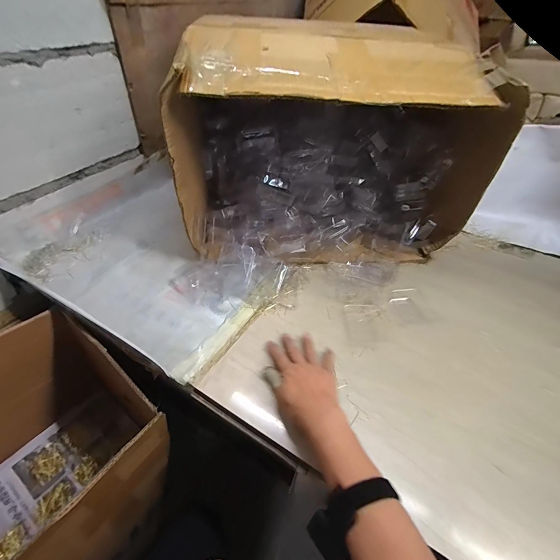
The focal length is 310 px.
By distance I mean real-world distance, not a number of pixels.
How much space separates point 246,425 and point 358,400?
0.17 m

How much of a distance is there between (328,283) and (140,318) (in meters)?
0.37

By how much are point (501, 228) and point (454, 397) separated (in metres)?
0.58

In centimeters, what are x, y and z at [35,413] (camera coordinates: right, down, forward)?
(-52.9, 29.0, 66.0)

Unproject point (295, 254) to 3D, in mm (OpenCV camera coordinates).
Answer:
(34, -56, 674)

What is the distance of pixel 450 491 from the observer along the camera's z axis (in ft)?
1.26

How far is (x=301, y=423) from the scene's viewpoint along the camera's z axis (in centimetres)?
38.1

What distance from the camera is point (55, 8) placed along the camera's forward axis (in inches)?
21.07

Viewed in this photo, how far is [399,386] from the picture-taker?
0.48 metres

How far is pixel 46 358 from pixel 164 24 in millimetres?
781

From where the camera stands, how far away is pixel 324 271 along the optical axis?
66.2cm

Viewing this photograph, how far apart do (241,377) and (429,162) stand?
64.5cm

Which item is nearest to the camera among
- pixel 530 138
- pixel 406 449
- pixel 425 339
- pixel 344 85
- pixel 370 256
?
pixel 406 449

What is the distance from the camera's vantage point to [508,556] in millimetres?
333

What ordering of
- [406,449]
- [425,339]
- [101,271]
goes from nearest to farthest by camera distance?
[406,449]
[425,339]
[101,271]

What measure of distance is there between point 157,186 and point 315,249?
49.3 cm

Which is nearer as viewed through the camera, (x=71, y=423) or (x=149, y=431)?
(x=149, y=431)

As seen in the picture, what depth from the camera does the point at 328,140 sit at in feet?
2.33

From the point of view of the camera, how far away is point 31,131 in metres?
0.58

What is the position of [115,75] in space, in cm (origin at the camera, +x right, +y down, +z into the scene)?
(-35.7, -44.5, 66.4)

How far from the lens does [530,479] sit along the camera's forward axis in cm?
39.4

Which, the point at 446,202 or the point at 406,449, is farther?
the point at 446,202

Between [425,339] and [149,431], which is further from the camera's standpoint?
[425,339]
